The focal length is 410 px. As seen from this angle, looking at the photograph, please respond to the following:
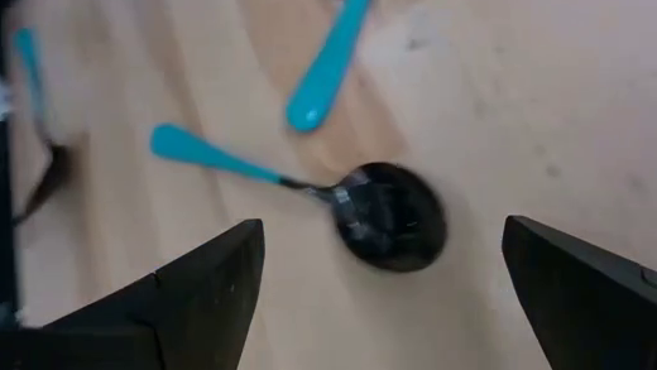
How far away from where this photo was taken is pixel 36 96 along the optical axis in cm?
32.4

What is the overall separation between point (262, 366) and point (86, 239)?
0.15m

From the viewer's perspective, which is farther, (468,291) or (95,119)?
(95,119)

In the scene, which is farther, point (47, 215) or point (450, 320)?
point (47, 215)

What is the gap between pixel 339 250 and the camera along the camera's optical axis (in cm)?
15.4

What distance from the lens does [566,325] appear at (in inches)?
3.40

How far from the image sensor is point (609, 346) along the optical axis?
2.90 inches

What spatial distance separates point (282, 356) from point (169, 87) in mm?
153

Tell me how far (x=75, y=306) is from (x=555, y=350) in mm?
253

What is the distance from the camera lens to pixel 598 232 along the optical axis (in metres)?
0.11

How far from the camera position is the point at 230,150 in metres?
0.19

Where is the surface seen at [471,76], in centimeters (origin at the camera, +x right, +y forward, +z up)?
(4.8, 13.4, 3.6)

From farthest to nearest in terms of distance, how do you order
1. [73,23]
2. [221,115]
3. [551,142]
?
[73,23]
[221,115]
[551,142]

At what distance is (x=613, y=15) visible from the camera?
4.43 inches

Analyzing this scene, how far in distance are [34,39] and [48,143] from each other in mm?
111

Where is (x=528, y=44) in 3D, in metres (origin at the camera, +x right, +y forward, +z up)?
(0.063, 0.125, 0.044)

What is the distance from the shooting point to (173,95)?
225 mm

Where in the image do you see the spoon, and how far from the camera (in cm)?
[388, 214], 12.6 cm
